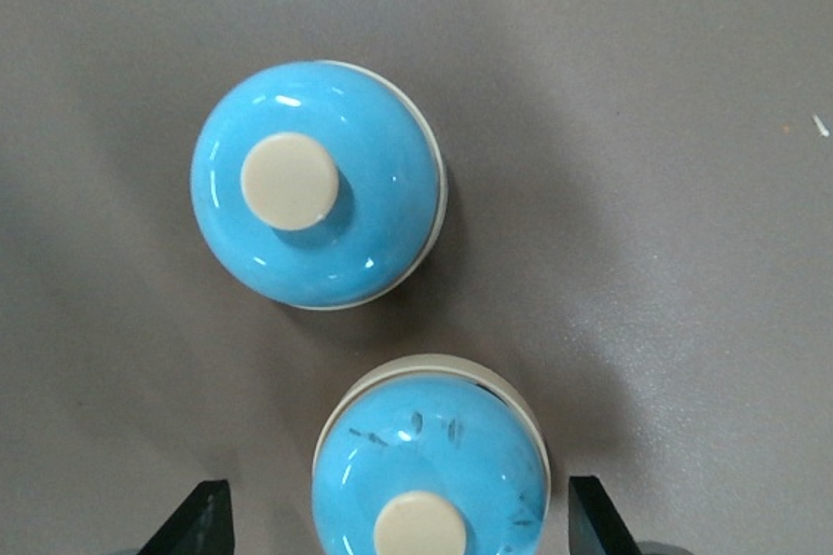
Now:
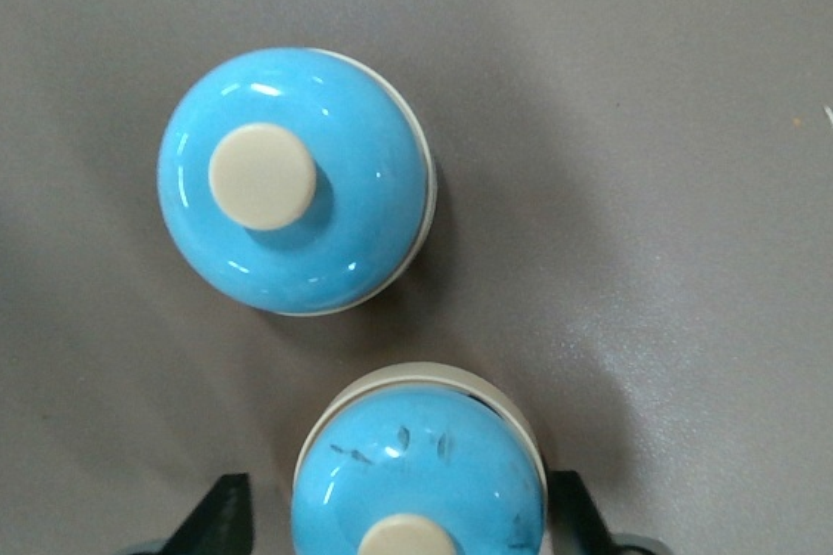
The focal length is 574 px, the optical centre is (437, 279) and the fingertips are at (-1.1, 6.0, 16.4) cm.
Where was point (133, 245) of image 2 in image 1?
[161, 244]
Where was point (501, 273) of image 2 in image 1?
[507, 270]
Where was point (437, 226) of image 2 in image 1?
[448, 226]
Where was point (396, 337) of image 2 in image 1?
[407, 329]
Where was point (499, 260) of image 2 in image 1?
[506, 258]
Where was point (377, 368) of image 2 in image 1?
[391, 358]
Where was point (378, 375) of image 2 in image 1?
[393, 365]
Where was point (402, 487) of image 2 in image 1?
[415, 467]
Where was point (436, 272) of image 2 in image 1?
[446, 269]
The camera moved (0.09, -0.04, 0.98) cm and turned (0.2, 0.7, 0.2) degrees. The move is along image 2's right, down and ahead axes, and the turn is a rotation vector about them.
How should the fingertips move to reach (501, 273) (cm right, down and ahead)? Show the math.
Match in image 1: (507, 270)
Lens distortion: small
With the camera's turn undone = (507, 270) rotated by (-0.2, -0.7, -0.2) degrees = (500, 272)
Shift in x = 500 - 501 = -1 px, too small to triangulate
Estimated depth: about 14.6 cm
Right of the camera = (x - centre x) * depth / focal length = (501 - 437) * 14.6 / 574 = 1.6 cm
Down from the camera = (y - centre y) * depth / focal length = (273 - 279) * 14.6 / 574 = -0.2 cm
Offset = (right, down, depth) - fingertips = (1.6, -0.2, 14.6) - (-1.1, 6.0, 16.4) = (2.7, -6.2, -1.8) cm
Would closing now pinch that exact spot? no
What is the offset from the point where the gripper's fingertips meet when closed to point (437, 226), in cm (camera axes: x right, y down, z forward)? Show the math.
Match in image 1: (448, 226)
Lens distortion: small
With the camera's turn undone = (448, 226) rotated by (-0.2, -0.7, -0.2) degrees = (441, 228)
Shift in x = 441 - 437 = 4 px, too small to triangulate
Estimated depth: about 14.6 cm
Right of the camera = (x - centre x) * depth / focal length = (437 - 437) * 14.6 / 574 = 0.0 cm
Down from the camera = (y - centre y) * depth / focal length = (226 - 279) * 14.6 / 574 = -1.3 cm
Offset = (right, down, depth) - fingertips = (0.0, -1.3, 14.6) - (-1.1, 6.0, 16.4) = (1.1, -7.3, -1.8) cm
Would closing now pinch that exact spot? no
